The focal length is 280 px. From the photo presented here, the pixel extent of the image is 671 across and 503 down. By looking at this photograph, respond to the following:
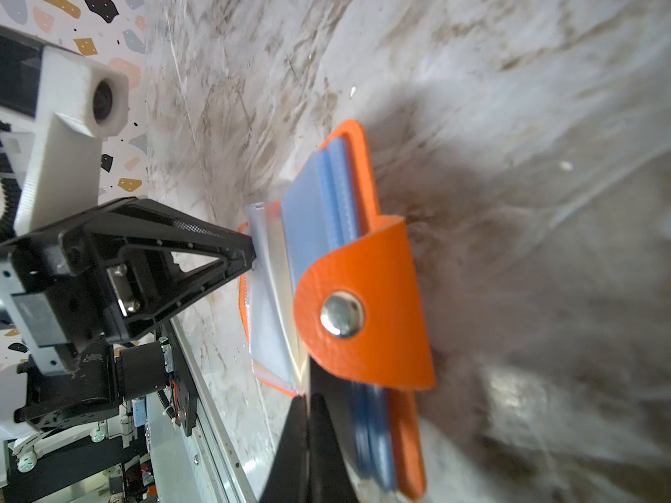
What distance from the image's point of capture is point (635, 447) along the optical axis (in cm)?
6.5

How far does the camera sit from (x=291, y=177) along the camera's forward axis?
0.148m

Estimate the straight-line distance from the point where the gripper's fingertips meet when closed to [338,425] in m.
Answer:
0.014

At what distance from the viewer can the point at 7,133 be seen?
0.409 feet

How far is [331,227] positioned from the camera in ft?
0.303

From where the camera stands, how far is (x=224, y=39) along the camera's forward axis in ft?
0.660

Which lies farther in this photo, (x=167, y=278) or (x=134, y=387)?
(x=134, y=387)

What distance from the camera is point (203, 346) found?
291 mm

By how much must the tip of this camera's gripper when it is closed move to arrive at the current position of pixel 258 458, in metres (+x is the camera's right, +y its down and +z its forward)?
(-0.047, 0.093, 0.110)

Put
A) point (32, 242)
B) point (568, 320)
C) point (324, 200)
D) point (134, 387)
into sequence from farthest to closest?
point (134, 387) > point (32, 242) > point (324, 200) > point (568, 320)

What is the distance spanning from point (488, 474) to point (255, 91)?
200mm

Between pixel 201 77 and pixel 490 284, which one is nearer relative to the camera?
pixel 490 284

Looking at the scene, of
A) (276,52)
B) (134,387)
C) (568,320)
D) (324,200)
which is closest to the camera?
(568,320)

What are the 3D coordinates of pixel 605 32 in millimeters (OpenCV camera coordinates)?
(55, -43, 63)

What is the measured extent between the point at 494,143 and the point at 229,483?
0.320 meters

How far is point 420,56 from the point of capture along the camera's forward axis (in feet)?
0.304

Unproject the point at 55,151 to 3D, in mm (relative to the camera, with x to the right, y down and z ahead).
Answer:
(-134, -45, 122)

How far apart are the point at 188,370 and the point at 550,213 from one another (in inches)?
15.10

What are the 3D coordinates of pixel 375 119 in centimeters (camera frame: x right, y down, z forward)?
(1.4, -4.6, 10.7)

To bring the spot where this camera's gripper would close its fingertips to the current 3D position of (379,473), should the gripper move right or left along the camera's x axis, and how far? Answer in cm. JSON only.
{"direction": "right", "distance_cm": 2.3}

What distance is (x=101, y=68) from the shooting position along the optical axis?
12.0 cm

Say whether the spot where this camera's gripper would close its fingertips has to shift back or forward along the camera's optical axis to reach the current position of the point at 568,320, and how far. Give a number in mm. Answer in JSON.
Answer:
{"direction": "back", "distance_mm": 23}

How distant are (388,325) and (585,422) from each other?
4.7 cm

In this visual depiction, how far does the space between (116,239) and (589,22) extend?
185 mm

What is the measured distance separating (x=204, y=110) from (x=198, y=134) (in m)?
0.025

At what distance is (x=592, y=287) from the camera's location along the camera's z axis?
68 mm
